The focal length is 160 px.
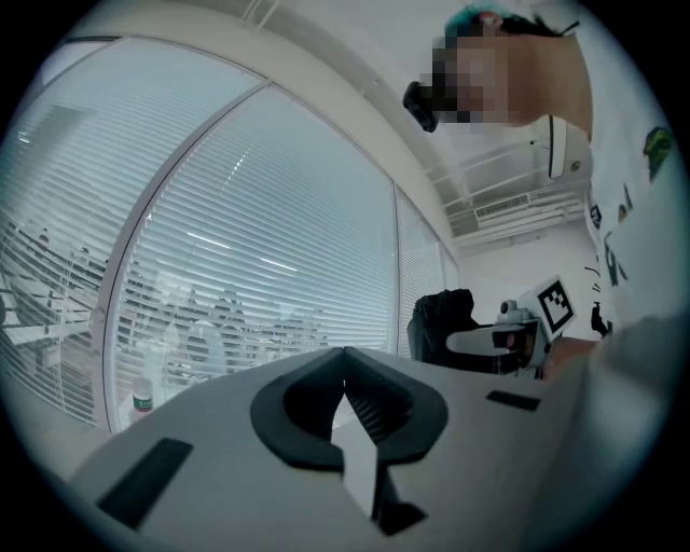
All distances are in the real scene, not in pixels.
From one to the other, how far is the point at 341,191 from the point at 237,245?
1.911 ft

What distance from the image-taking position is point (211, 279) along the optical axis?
36.5cm

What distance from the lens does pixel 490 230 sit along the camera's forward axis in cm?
234.3

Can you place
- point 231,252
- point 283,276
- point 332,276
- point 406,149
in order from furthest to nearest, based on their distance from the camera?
point 406,149 → point 332,276 → point 283,276 → point 231,252

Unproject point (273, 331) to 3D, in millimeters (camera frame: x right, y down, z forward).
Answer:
(-220, 173, 459)

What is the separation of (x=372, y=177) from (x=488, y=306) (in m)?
3.173

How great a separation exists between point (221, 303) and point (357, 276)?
1.812 ft

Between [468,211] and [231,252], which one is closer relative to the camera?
[231,252]

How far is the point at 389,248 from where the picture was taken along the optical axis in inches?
39.64

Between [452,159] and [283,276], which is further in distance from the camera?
[452,159]

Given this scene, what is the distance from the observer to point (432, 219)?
1.966 metres

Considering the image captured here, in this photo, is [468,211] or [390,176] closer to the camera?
[390,176]

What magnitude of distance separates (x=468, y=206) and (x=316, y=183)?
345.0 cm

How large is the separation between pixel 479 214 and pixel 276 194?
320.6 centimetres

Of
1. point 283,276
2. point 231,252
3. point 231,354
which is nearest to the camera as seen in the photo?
point 231,354

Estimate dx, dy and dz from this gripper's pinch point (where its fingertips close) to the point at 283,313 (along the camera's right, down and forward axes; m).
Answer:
(-0.207, 0.068, 0.383)

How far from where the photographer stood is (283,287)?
0.508 m

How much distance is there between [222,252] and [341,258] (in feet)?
1.487

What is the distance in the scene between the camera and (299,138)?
0.650 meters

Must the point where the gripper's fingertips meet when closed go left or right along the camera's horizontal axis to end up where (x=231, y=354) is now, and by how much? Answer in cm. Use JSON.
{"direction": "left", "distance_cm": 31.8}

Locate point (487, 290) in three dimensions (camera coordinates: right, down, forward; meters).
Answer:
(2.772, 0.299, 2.568)

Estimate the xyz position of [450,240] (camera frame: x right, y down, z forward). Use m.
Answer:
(1.879, -0.617, 2.596)

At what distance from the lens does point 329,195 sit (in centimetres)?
72.5

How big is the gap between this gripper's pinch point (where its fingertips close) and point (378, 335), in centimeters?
74.5

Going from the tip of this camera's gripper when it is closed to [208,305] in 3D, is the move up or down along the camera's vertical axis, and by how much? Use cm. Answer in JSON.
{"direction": "down", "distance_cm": 2.6}

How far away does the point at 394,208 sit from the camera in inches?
46.05

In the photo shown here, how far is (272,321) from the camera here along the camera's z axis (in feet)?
1.519
